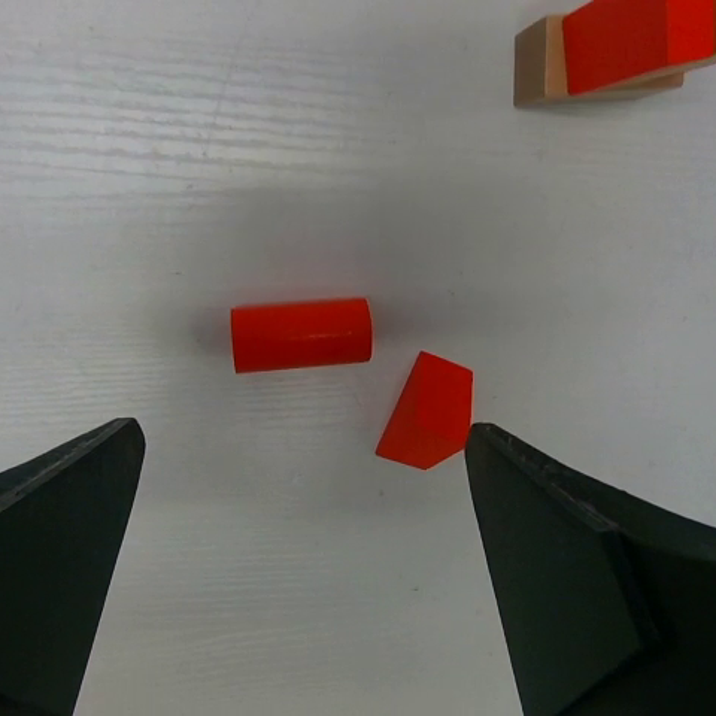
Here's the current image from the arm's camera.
### To start with the rightmost of the two items in the image, which should the arm pick up, the cylinder at column 276, row 336 or the block at column 428, row 425?
A. the block
B. the cylinder
A

### In a horizontally flipped copy of this photo, which side of the block at column 428, row 425 would the cylinder at column 276, row 336 be on: right or left?
A. left
B. right
B

